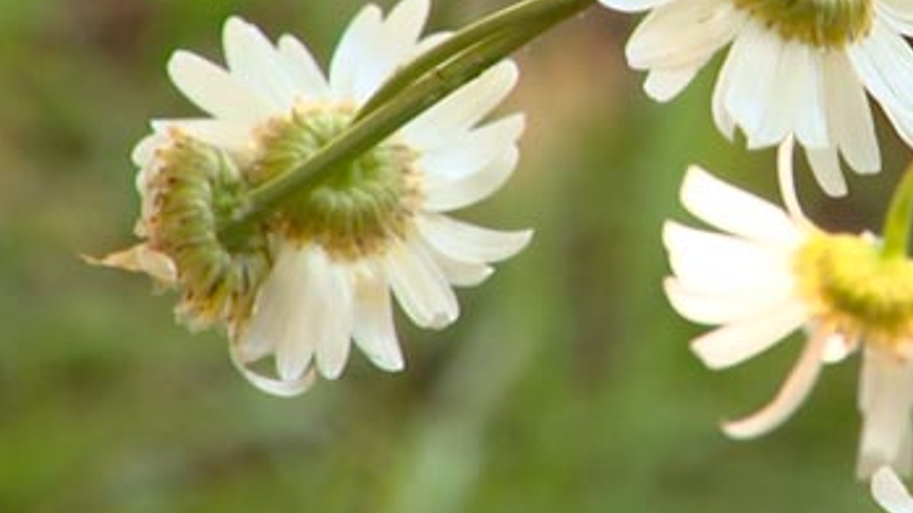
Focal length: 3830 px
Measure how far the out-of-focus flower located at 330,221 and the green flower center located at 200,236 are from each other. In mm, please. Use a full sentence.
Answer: distance from the out-of-focus flower located at 330,221 to the green flower center located at 200,236 is roughly 12 mm
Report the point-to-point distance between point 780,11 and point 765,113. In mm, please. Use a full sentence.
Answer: Point 780,11 and point 765,113 are 9 mm apart.
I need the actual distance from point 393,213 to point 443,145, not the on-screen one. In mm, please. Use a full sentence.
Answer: The actual distance between point 393,213 and point 443,145 is close to 8 mm.
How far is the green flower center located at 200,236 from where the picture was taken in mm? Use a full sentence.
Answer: The depth of the green flower center located at 200,236 is 327 mm.
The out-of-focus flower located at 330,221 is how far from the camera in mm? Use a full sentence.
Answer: The image puts the out-of-focus flower located at 330,221 at a depth of 333 mm.
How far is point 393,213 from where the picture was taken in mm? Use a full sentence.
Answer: The range from the camera to point 393,213 is 337 mm.
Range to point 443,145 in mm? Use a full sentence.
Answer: The image puts point 443,145 at a depth of 340 mm.
